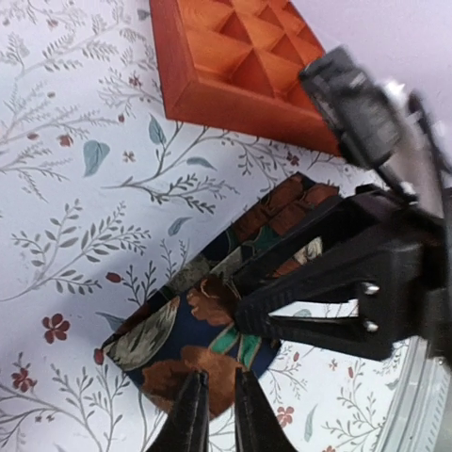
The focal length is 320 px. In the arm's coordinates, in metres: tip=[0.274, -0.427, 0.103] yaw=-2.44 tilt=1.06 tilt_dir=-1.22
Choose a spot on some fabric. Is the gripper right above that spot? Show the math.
Fabric: at (181, 333)
Where the gripper would land: (168, 383)
Offset right in the image ≈ 0.002 m
Offset up in the image ≈ 0.023 m
Image right, in the arm's axes = (cos(yaw), sin(yaw)) = (cos(-2.44), sin(-2.44)) = (-0.764, -0.645)
Image up, in the arm's axes = (-sin(yaw), cos(yaw)) = (0.645, -0.764)
Move = offset right × image right + offset up × image up = 0.002 × (-0.764, -0.645) + 0.023 × (0.645, -0.764) = (0.013, -0.019) m
New position = tip + move = (0.274, -0.427) + (0.013, -0.019) = (0.287, -0.446) m
Length of the move = √(0.013² + (-0.019)²) = 0.023 m
Lined up (within 0.02 m)? 0.023 ≥ 0.02, so no
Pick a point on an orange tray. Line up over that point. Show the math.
Orange tray: at (231, 56)
Where the gripper would land: (168, 383)
Offset right in the image ≈ 0.047 m
Offset up in the image ≈ 0.306 m
Image right, in the arm's axes = (cos(yaw), sin(yaw)) = (cos(-2.44), sin(-2.44)) = (-0.764, -0.645)
Image up, in the arm's axes = (-sin(yaw), cos(yaw)) = (0.645, -0.764)
Move = offset right × image right + offset up × image up = 0.047 × (-0.764, -0.645) + 0.306 × (0.645, -0.764) = (0.161, -0.264) m
New position = tip + move = (0.274, -0.427) + (0.161, -0.264) = (0.435, -0.691) m
Length of the move = √(0.161² + (-0.264)²) = 0.309 m
Lined up already (within 0.02 m)? 0.309 ≥ 0.02, so no
